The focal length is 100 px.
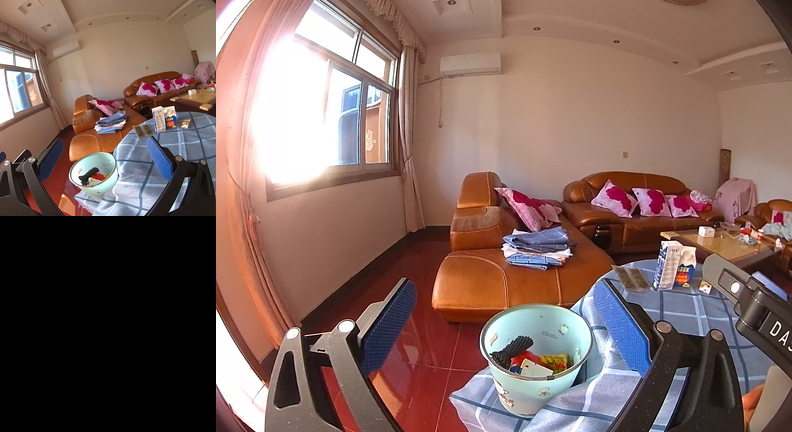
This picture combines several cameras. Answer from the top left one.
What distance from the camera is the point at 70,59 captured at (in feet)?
8.412

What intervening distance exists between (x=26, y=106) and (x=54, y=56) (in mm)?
1615

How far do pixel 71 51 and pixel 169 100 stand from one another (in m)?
2.764

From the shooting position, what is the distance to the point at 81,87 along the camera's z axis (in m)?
2.742

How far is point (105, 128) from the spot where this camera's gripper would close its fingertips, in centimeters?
102.1

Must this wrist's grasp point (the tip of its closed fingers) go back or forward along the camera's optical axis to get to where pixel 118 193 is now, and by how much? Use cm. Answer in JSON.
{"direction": "forward", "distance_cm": 11.7}

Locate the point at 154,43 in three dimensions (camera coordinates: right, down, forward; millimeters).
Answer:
(1473, -2048, 2539)

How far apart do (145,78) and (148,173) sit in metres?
2.660

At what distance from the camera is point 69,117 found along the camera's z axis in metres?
2.850

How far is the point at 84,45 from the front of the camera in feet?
8.230

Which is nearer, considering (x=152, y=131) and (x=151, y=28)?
(x=152, y=131)

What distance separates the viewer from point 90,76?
2.704m

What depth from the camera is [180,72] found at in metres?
2.708

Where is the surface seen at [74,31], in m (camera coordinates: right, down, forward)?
(-0.963, -2.241, 2.279)

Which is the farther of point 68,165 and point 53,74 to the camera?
point 53,74

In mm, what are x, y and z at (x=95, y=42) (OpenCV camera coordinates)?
(-343, -1905, 2507)

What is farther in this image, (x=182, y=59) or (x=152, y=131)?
(x=182, y=59)

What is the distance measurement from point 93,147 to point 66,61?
8.426 feet

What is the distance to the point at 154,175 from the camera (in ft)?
0.798

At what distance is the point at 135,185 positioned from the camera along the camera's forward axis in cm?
23.1

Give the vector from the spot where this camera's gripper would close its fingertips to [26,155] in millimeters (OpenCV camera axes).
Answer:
(-117, 34, -24)

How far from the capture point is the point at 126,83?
2.794 metres

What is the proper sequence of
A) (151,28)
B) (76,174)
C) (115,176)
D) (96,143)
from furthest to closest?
(151,28) > (96,143) > (76,174) > (115,176)

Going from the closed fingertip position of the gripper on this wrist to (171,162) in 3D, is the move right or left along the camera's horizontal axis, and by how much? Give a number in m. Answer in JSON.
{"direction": "right", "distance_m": 0.057}

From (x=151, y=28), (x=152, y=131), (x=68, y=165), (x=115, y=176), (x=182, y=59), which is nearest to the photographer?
(x=115, y=176)

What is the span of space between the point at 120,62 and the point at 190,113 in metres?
2.542

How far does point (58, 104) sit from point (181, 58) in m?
4.370
